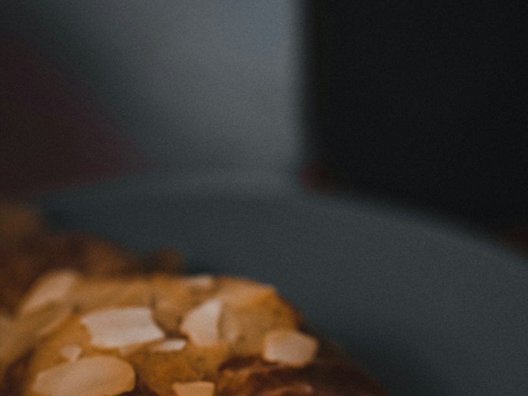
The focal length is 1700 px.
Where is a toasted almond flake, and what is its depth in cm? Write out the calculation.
Pixel: (83, 383)
Edges: (39, 394), (132, 369)
Size in pixels = sqrt((132 - 39)^2 + (394 - 369)^2) = 96 px
Physical size ≈ 1.7 cm
Depth = focal length * physical size / size in pixels = 1700 * 1.7 / 96 = 30.1 cm
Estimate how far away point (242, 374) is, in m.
0.306
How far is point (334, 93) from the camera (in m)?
0.414
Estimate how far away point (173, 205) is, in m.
0.391
